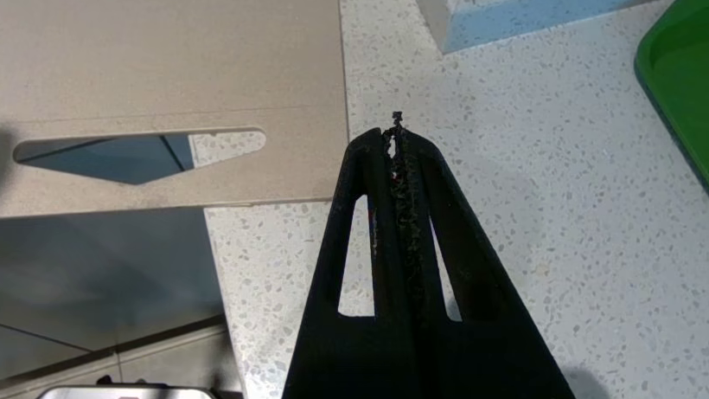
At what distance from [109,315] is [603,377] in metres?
0.766

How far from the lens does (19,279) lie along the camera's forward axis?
61.4 centimetres

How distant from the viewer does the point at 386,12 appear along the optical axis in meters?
0.396

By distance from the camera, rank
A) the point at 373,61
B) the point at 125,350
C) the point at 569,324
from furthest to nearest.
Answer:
the point at 125,350 > the point at 373,61 > the point at 569,324

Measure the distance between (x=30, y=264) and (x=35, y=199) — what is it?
290 mm

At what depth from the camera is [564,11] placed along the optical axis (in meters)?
0.382

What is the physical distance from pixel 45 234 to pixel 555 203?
45.1 centimetres

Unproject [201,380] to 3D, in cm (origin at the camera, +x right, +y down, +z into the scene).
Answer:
(-33.1, 38.6, 120.4)

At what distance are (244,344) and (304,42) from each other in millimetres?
205

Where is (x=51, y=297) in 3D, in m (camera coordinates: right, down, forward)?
(-0.389, 0.125, 0.706)

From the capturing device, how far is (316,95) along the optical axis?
14.52 inches

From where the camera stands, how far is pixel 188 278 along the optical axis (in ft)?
2.596

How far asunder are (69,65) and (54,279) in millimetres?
367

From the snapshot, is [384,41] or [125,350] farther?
[125,350]

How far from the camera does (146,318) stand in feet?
3.107

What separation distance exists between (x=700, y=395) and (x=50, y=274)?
2.041 ft

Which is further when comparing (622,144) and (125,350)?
(125,350)

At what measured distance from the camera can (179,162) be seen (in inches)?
14.51

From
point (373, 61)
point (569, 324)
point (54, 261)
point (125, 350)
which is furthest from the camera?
point (125, 350)

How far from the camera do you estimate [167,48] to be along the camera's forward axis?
1.236 ft

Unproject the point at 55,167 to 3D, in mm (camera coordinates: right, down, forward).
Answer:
(-195, -21, 355)

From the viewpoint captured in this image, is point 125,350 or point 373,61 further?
point 125,350

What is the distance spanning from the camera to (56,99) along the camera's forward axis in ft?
1.181
